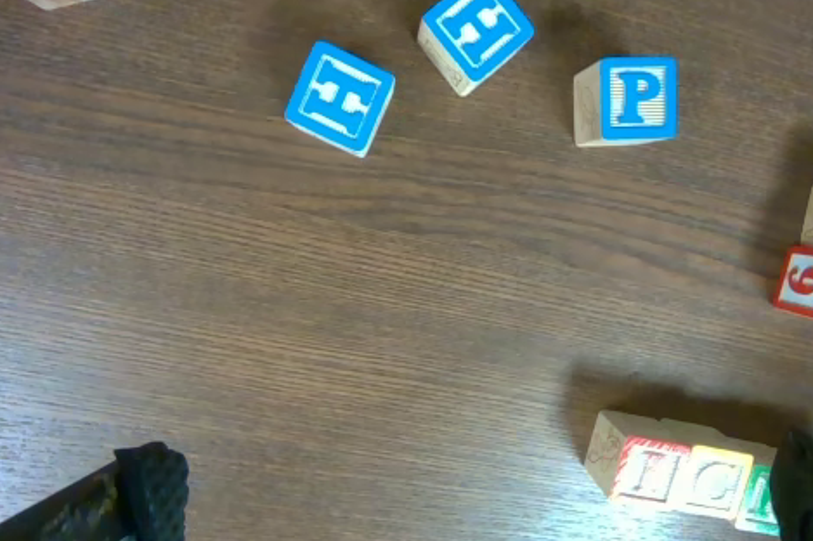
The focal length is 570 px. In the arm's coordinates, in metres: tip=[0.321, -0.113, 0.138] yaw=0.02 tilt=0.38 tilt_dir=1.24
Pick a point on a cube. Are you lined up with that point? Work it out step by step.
Cube: at (474, 28)
Where the gripper would land: (411, 317)
Gap right in the picture ≈ 0.020 m
Gap up in the picture ≈ 0.111 m
Picture right, in the arm's axes = (cos(yaw), sin(yaw)) = (cos(0.02), sin(0.02)) = (1.000, 0.020)
Picture up, in the arm's axes = (-sin(yaw), cos(yaw)) = (-0.020, 1.000)
Move = gap right · picture right + gap up · picture up = 0.020 · (1.000, 0.020) + 0.111 · (-0.020, 1.000) = (0.018, 0.111) m
Target = tip + move = (0.321, -0.113) + (0.018, 0.111) = (0.339, -0.002) m
Length of the move = √(0.018² + 0.111²) = 0.112 m
Lined up (within 0.02 m)? 0.112 ≥ 0.02, so no
